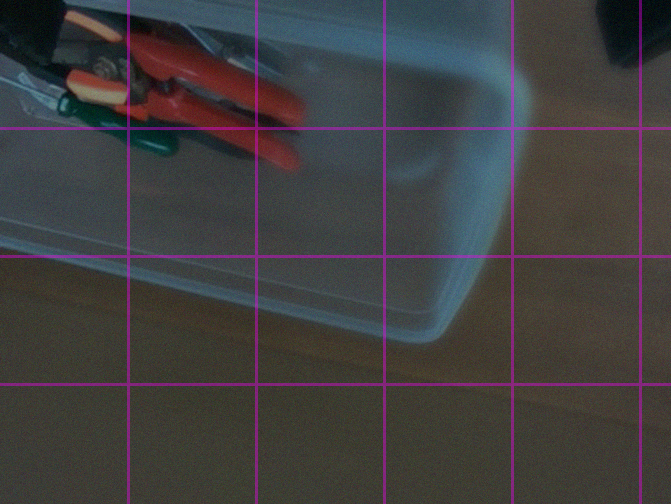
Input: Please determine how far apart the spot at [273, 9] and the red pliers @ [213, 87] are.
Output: Roughly 12.3 cm.
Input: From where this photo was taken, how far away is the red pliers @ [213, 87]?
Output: It's about 29.3 cm away.
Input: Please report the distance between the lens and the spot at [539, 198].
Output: It's roughly 33.9 cm from the lens.
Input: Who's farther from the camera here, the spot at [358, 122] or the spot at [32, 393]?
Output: The spot at [32, 393] is farther.
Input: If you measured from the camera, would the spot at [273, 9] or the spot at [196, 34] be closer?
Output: The spot at [273, 9], by the look of it.
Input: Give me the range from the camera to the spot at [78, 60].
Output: I'd say 31.6 cm.
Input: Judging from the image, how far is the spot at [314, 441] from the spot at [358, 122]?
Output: Estimated: 35.4 cm.
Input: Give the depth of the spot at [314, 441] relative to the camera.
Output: Depth: 56.4 cm.
